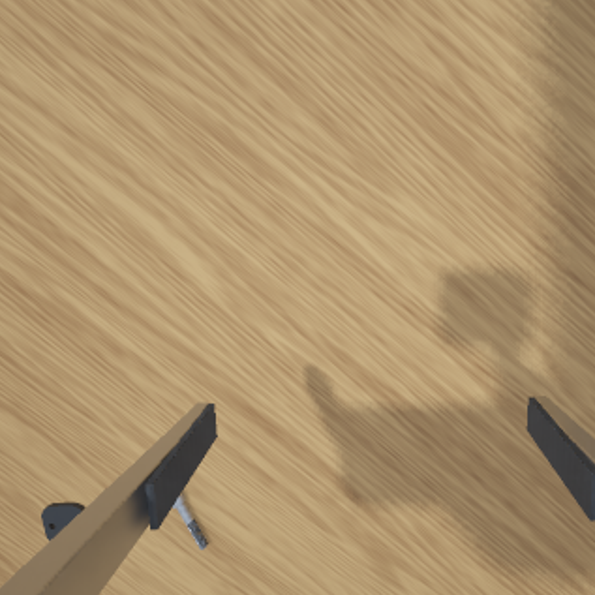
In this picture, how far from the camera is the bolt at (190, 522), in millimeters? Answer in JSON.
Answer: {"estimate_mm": 257}
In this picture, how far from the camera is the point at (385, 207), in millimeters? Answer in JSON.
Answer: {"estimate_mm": 189}
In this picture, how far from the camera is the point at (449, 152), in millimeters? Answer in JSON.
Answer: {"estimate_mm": 175}
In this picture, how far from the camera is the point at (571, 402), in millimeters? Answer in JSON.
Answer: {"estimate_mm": 193}
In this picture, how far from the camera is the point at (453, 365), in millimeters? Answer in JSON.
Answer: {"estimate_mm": 203}
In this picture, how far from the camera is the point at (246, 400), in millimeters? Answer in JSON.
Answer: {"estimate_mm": 235}
